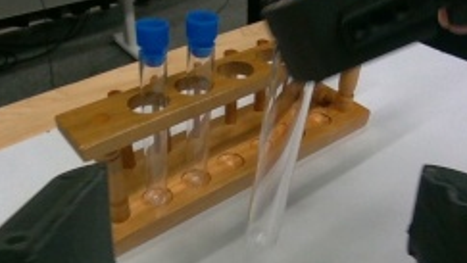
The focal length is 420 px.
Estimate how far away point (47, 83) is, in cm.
163.2
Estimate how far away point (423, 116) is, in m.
0.368
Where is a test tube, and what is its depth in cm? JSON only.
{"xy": [200, 18], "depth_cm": 20.9}
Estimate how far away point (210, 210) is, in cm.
28.3
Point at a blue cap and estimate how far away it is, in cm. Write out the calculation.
Pixel: (150, 25)
Opposite edges: (152, 18), (152, 66)
Size in pixels = 66 - 18 = 48 px
Real size ~ 2.3 cm
Depth = focal length * real size / size in pixels = 420 * 2.3 / 48 = 20.1 cm
